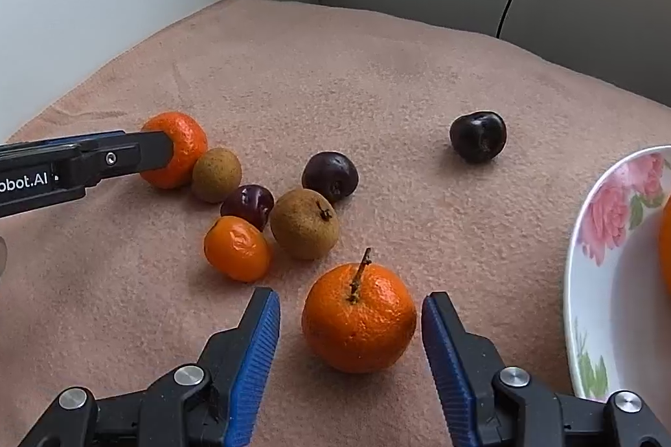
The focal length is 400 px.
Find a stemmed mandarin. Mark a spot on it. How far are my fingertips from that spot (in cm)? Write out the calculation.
Where the fingertips would meet: at (349, 309), depth ~ 12.9 cm
Stemmed mandarin: at (359, 317), depth ~ 11.6 cm
Forward = object depth - fingertip depth = 11.6 - 12.9 = -1.3 cm
Right of the fingertips ~ 0.3 cm
Down from the fingertips ~ -0.1 cm
Distance = sqrt(forward**2 + right**2 + down**2) = sqrt((-1.3)**2 + 0.3**2 + (-0.1)**2) = 1.3 cm
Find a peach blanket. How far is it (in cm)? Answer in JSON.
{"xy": [409, 76], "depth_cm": 24.5}
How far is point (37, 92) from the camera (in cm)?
25.7
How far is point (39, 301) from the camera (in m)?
0.156
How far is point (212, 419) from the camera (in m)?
0.067
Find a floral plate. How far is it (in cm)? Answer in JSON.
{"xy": [613, 231], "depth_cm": 12.9}
